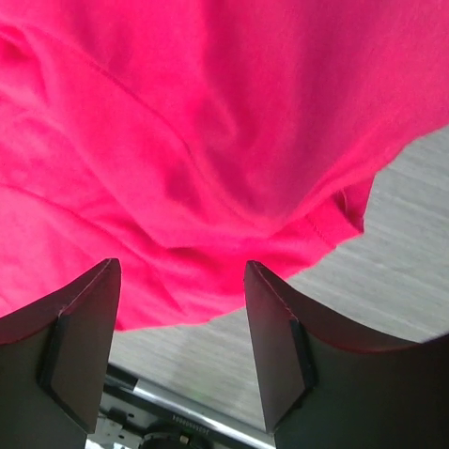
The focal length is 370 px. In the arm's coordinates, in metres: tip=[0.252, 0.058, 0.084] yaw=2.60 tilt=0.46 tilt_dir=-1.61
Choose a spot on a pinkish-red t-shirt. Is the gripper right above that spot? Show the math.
Pinkish-red t-shirt: pixel (182, 138)
Where the gripper would land: (203, 218)
Offset right in the image ≈ -0.012 m
Offset up in the image ≈ 0.039 m
Image right, in the arm's axes = (cos(yaw), sin(yaw)) = (cos(2.60), sin(2.60)) = (-0.857, 0.516)
Image up, in the arm's axes = (-sin(yaw), cos(yaw)) = (-0.516, -0.857)
Move = offset right × image right + offset up × image up = -0.012 × (-0.857, 0.516) + 0.039 × (-0.516, -0.857) = (-0.010, -0.040) m
Target = tip + move = (0.252, 0.058) + (-0.010, -0.040) = (0.242, 0.018) m
Length of the move = √((-0.010)² + (-0.040)²) = 0.041 m
Lined up (within 0.02 m)? 0.041 ≥ 0.02, so no
